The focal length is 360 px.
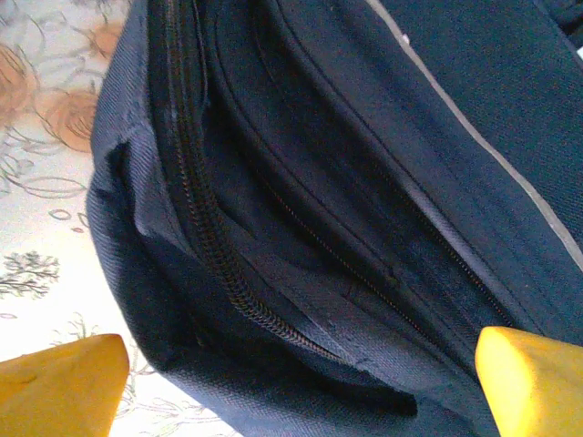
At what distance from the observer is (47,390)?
6.7 cm

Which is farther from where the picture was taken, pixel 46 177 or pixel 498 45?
pixel 498 45

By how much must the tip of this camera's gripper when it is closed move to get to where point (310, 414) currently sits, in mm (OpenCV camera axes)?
(3, 24, 11)

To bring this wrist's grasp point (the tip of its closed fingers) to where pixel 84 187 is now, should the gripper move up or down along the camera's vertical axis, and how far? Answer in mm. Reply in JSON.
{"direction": "up", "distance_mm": 47}

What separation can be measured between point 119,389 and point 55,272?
0.067m

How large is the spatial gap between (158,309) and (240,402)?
3.6 centimetres

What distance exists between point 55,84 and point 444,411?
0.198m

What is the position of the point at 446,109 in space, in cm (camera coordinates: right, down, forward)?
(6.5, -4.6, 15.0)

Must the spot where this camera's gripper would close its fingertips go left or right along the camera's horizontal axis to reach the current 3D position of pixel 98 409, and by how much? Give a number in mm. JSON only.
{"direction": "left", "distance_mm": 48}

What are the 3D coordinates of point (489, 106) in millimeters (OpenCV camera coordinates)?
(94, -54, 169)

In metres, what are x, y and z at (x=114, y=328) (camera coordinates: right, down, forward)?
(-0.071, 0.043, 0.139)

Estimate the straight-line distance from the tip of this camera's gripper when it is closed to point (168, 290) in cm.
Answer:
4.4

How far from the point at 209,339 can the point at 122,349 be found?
0.027m

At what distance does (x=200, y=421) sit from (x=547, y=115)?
0.217m

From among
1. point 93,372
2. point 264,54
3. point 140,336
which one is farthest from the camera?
point 264,54

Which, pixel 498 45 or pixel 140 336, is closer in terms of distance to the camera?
pixel 140 336

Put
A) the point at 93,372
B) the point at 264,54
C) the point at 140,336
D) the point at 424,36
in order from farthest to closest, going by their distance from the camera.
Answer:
1. the point at 424,36
2. the point at 264,54
3. the point at 140,336
4. the point at 93,372

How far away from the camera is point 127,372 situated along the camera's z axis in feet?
0.317

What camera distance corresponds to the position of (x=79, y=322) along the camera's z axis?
0.443 ft

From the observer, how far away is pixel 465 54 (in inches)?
6.69

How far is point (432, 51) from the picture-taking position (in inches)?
6.49

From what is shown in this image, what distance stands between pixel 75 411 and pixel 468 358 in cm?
12.0

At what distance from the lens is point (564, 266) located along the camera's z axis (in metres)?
0.152

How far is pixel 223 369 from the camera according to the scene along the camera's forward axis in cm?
10.4

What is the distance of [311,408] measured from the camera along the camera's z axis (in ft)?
0.349

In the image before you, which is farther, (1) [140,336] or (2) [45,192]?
(2) [45,192]

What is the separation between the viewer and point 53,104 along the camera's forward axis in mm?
142
